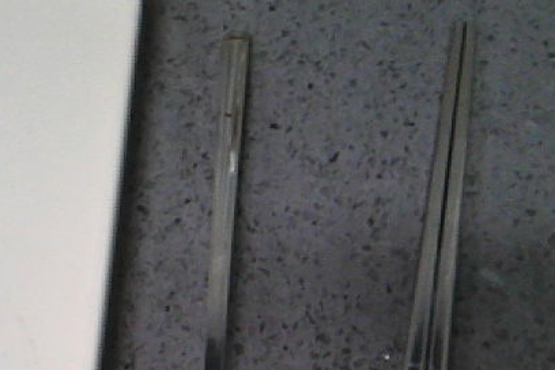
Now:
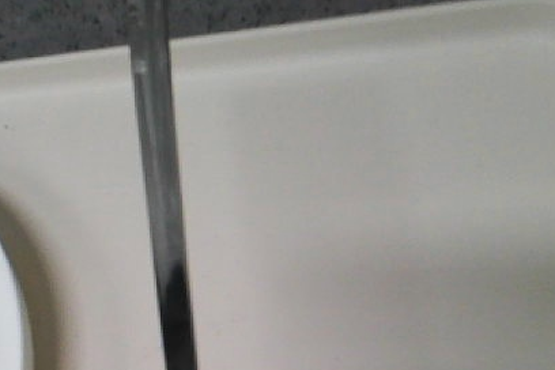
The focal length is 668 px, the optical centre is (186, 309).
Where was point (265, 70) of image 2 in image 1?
out of view
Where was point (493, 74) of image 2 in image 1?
out of view
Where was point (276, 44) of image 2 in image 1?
out of view
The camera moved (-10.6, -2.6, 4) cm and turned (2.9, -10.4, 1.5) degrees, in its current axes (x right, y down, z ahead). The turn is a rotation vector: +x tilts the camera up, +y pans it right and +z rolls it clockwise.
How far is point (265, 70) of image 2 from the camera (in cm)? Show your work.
Same point in image 1: out of view, so can't triangulate
Depth by eye ≈ 23.2 cm
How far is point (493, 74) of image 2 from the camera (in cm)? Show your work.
Same point in image 1: out of view, so can't triangulate
Depth by eye ≈ 20.7 cm
